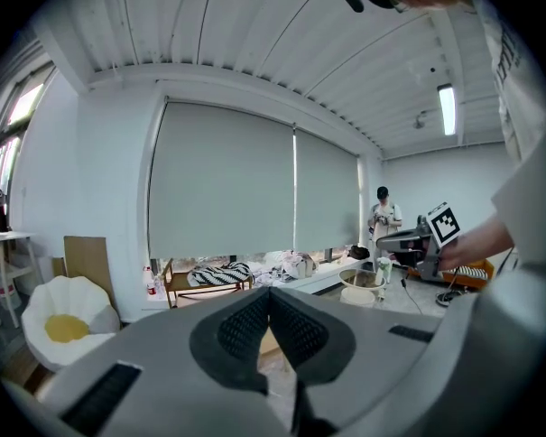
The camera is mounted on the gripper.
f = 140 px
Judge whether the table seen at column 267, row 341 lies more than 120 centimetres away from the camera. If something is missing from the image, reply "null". No.
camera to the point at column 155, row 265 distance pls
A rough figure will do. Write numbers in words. One hundred fifteen centimetres.
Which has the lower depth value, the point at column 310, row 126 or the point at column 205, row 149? The point at column 205, row 149.
